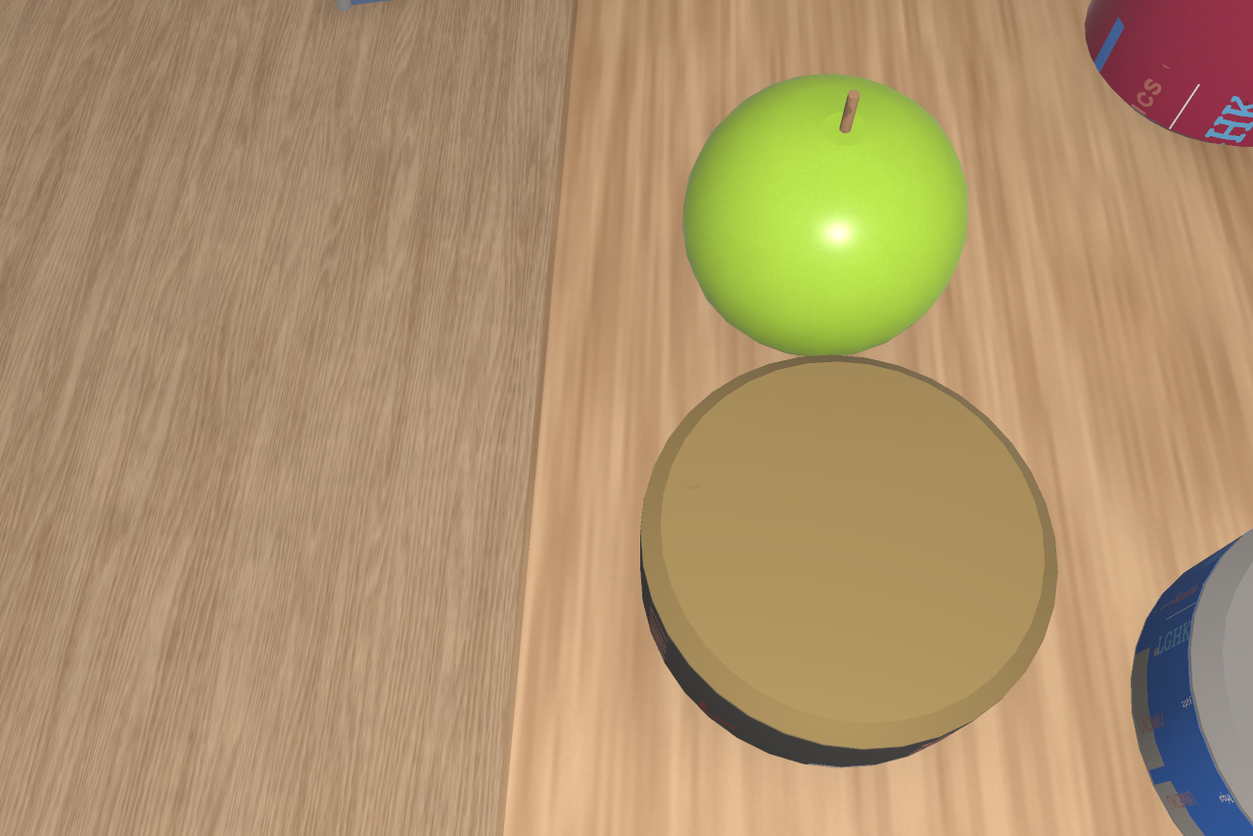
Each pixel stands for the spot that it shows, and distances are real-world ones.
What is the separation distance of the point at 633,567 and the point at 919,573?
0.07 m

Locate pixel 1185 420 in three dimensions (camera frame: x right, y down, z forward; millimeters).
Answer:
(140, 1, 253)

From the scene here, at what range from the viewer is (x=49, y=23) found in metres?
1.40

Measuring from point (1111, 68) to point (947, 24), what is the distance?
51mm

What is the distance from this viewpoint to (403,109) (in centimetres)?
132.4

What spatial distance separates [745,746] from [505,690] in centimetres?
80.7

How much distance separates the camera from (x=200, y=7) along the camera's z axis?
1412 millimetres

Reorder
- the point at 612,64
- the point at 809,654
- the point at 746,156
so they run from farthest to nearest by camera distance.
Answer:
the point at 612,64 → the point at 746,156 → the point at 809,654

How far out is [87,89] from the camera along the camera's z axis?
134.6 cm

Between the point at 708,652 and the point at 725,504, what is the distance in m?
0.03

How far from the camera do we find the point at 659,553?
8.02 inches

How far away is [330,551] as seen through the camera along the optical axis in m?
1.05

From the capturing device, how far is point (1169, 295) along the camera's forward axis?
270 mm

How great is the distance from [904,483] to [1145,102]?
0.515ft

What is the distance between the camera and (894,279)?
0.22 m

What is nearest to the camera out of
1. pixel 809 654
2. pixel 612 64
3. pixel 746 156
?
pixel 809 654

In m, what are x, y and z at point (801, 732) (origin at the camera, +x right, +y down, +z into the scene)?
(0.033, 0.059, 0.191)

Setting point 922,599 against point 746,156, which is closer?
point 922,599

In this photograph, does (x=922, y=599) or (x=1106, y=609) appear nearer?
(x=922, y=599)

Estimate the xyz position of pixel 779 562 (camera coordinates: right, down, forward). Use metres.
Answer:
(0.031, 0.029, 0.202)

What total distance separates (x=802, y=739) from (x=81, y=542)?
106.3 centimetres

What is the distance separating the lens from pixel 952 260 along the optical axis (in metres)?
0.23
